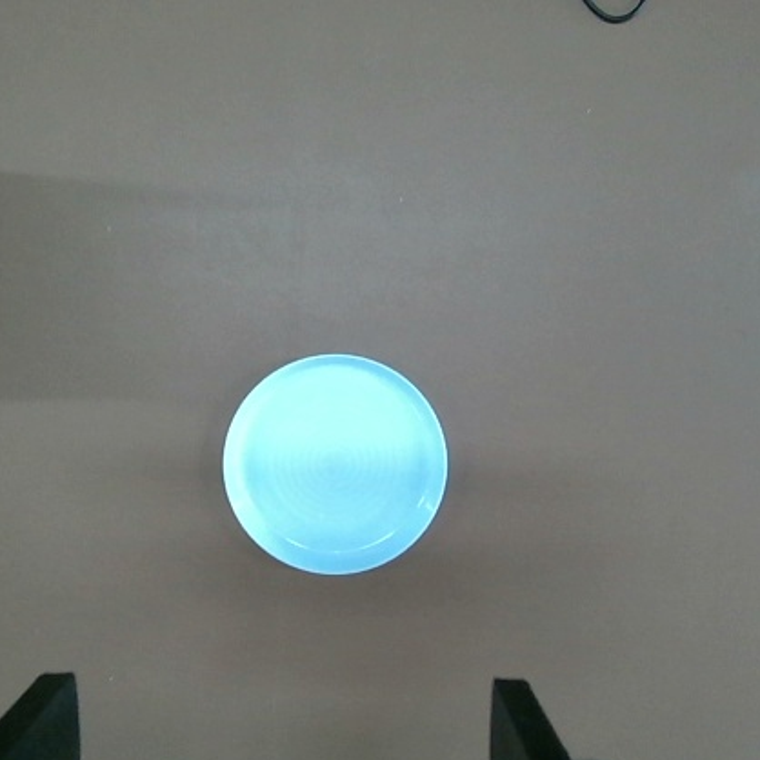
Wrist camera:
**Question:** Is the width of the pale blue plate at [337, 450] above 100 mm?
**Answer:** Yes.

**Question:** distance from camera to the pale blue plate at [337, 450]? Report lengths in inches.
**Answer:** Depth: 23.5 in.

